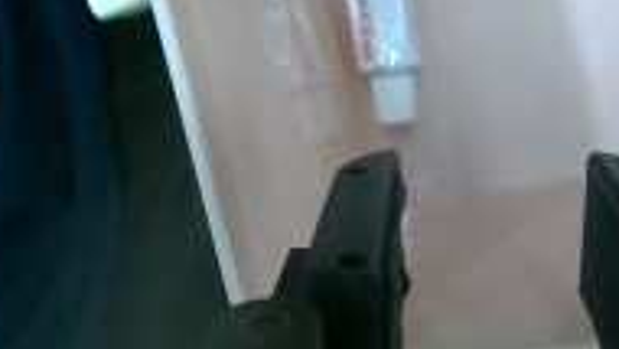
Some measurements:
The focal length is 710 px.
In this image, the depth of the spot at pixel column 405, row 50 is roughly 24 centimeters.
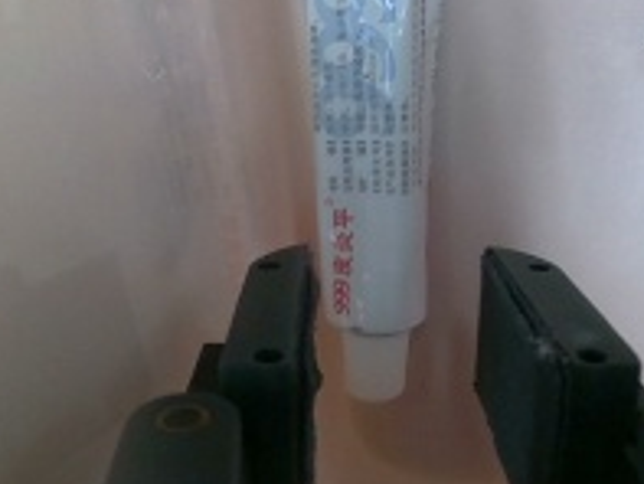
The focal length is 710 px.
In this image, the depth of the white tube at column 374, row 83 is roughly 13 centimeters.
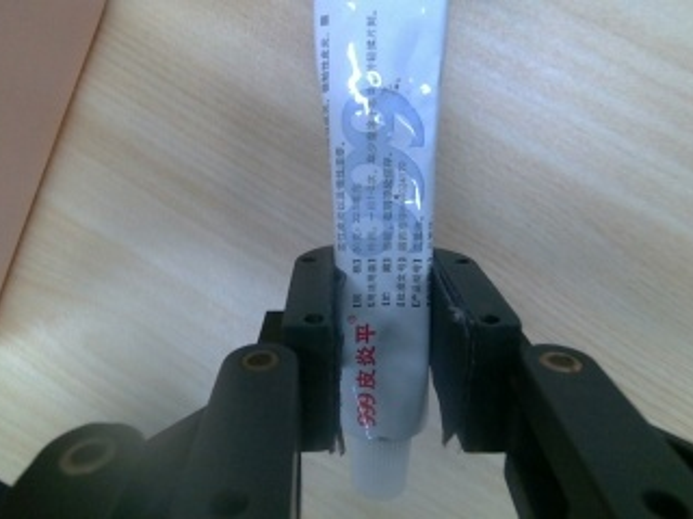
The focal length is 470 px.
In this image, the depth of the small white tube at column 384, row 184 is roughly 9 centimeters.
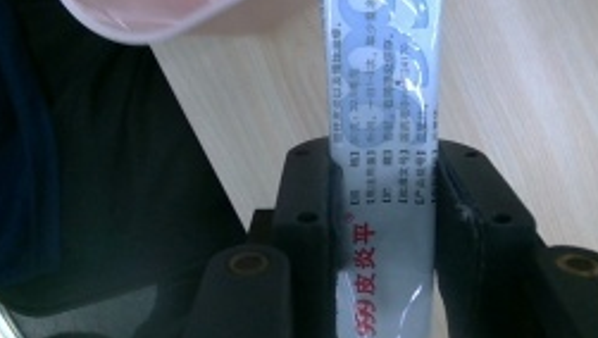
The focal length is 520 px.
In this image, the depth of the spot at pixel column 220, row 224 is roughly 39 centimeters.
